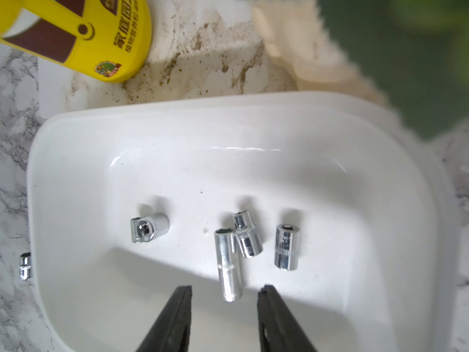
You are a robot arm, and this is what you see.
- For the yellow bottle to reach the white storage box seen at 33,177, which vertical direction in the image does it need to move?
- down
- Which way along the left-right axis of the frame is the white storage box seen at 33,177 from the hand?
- left
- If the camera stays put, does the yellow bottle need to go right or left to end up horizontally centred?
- right
